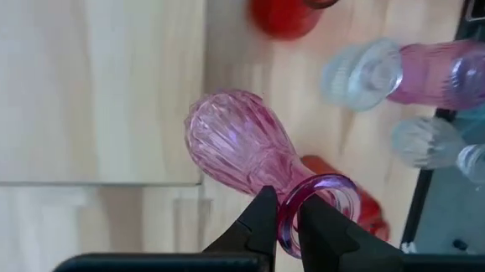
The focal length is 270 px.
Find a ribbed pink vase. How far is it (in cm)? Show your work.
Position in the image: (457, 71)
Endpoints: (459, 40), (459, 109)
Size in the image = 109 - 40 = 69 px
Physical size ~ 6.0 cm
Depth = focal length * physical size / size in the image = 270 * 6.0 / 69 = 23.5 cm
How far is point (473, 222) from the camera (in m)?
1.611
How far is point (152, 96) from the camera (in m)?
0.229
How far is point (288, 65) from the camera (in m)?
0.289
